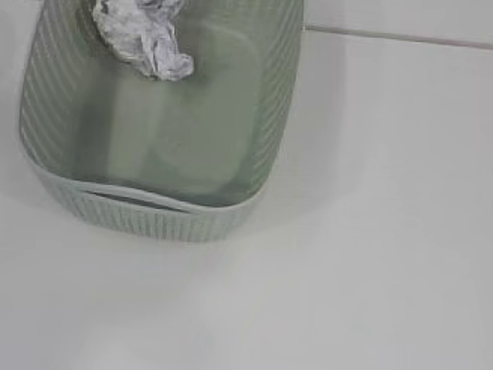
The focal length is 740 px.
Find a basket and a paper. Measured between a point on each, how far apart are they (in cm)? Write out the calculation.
Basket: pixel (164, 160), depth ≈ 52.0 cm
Paper: pixel (134, 17), depth ≈ 48.6 cm
Difference in the image plane ≈ 8.8 cm
Depth difference = 52.0 - 48.6 = 3.4 cm
Straight-line distance = √(difference in the image plane² + depth difference²) = √(8.8² + 3.4²) = 9.4 cm
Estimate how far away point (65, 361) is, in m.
0.467
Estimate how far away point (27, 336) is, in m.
0.469
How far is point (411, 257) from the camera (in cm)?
52.4
